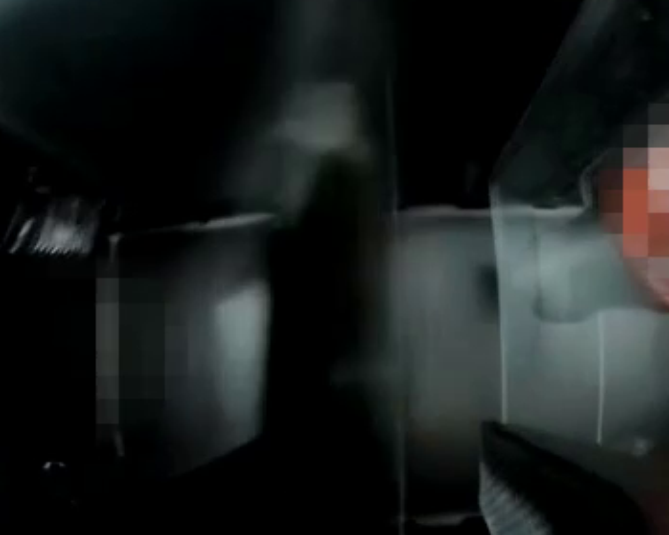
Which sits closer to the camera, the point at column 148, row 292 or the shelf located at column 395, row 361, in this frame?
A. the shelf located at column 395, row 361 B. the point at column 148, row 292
A. the shelf located at column 395, row 361
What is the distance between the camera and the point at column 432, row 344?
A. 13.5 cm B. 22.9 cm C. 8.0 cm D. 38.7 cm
B. 22.9 cm
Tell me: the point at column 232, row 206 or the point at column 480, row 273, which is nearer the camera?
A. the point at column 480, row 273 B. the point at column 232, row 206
A. the point at column 480, row 273
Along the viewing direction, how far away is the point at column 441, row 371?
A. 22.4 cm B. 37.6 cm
A. 22.4 cm
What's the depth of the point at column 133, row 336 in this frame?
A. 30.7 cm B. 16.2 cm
A. 30.7 cm
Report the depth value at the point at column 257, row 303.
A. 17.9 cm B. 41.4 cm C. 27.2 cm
C. 27.2 cm
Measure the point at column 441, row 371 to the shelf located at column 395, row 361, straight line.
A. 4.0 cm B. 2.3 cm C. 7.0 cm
A. 4.0 cm
